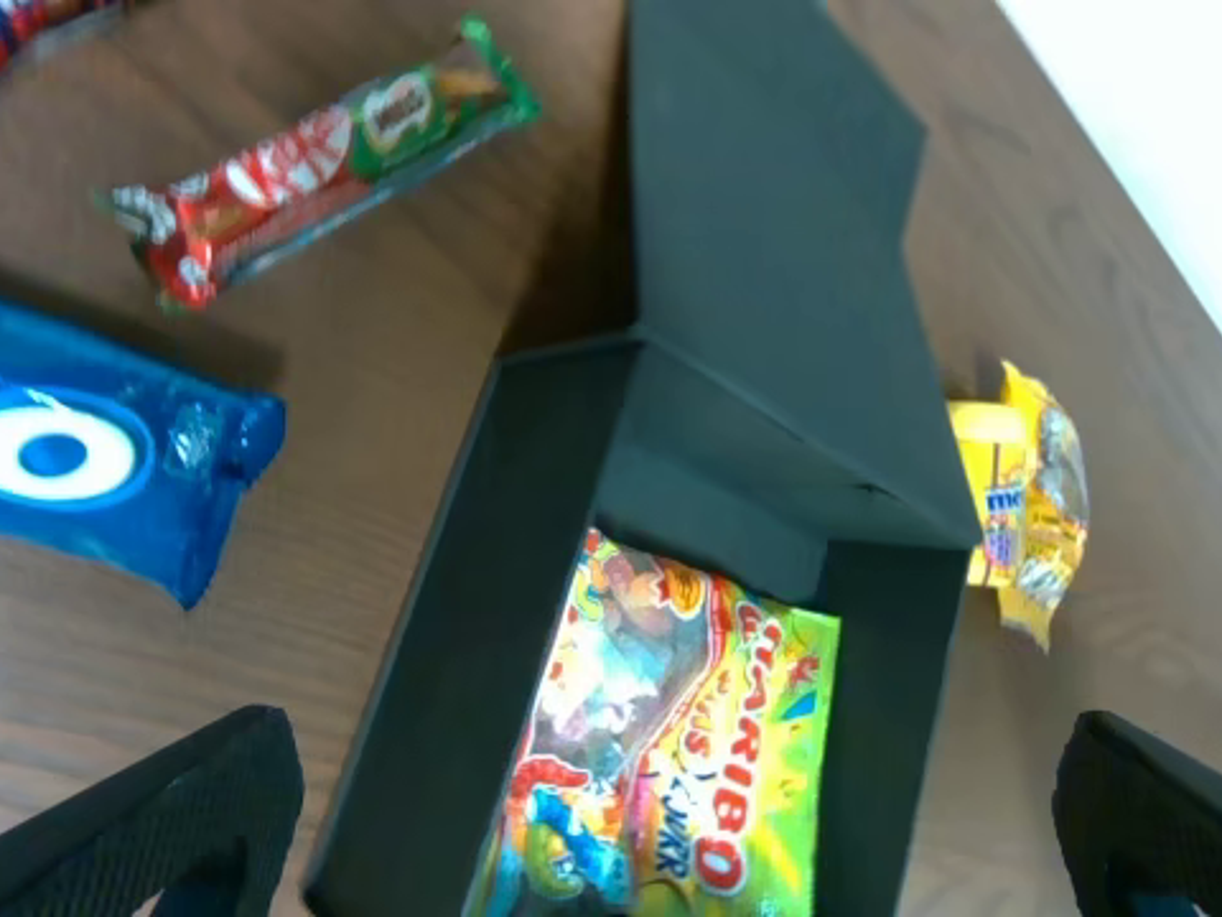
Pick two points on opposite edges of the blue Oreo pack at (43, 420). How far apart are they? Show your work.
Physical size ≈ 4.7 cm
Edges: (7, 534), (72, 330)
Apparent size = sqrt((72 - 7)^2 + (534 - 330)^2) = 214 px
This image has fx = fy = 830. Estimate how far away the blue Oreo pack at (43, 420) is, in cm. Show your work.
Distance = focal length * physical size / apparent size = 830 * 4.7 / 214 = 18.2 cm
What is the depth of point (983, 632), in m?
0.514
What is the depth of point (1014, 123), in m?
0.536
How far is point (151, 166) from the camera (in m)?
0.221
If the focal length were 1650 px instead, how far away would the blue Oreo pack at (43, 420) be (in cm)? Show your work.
Distance = focal length * physical size / apparent size = 1650 * 4.7 / 214 = 36.2 cm
